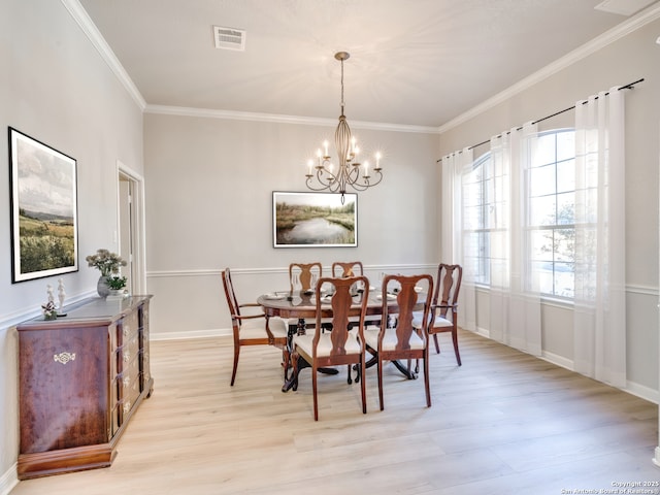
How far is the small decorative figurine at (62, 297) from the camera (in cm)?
206.2
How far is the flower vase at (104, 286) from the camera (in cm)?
267.0
